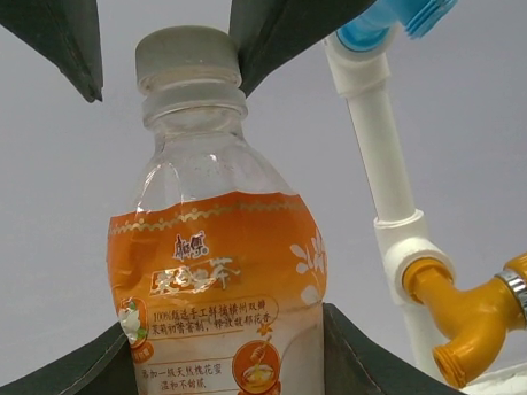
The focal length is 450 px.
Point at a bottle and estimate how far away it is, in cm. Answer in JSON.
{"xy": [217, 257], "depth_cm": 10.5}
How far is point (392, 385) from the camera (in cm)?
8.2
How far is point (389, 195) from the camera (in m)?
0.291
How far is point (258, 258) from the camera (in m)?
0.106
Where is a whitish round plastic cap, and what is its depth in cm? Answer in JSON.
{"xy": [177, 54], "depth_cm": 11.3}
